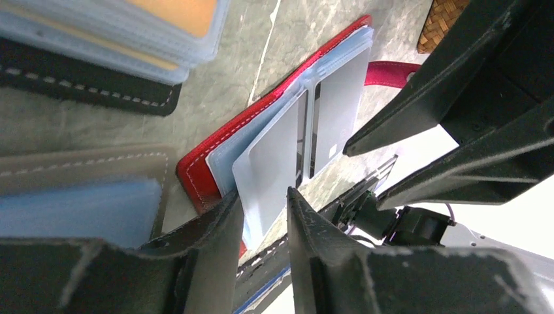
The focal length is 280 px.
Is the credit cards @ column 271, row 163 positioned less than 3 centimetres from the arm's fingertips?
Yes.

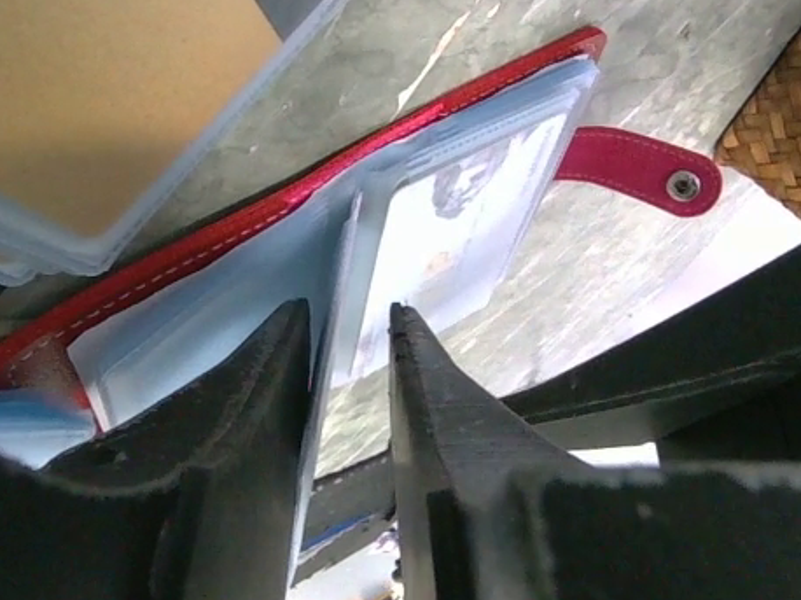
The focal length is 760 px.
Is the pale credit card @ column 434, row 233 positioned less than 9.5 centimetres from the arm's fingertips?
Yes.

